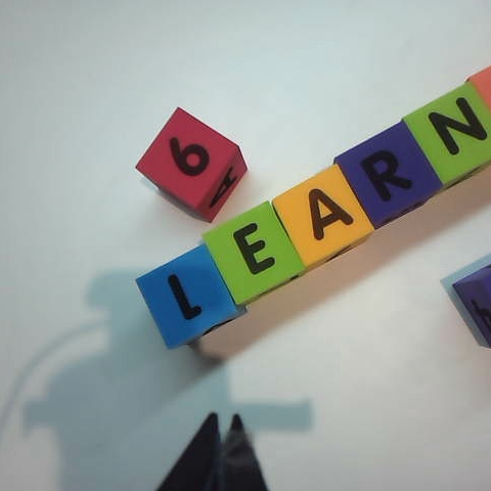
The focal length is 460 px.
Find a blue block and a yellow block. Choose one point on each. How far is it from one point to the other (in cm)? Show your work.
Blue block: at (188, 299), depth ≈ 29.3 cm
Yellow block: at (322, 215), depth ≈ 29.3 cm
Offset across the image ≈ 10.0 cm
Depth offset = 29.3 - 29.3 = 0.0 cm
Total distance = √(offset across the image² + depth offset²) = √(10.0² + 0.0²) = 10.0 cm
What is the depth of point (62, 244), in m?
0.36
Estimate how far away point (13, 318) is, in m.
0.35
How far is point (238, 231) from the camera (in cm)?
29.6
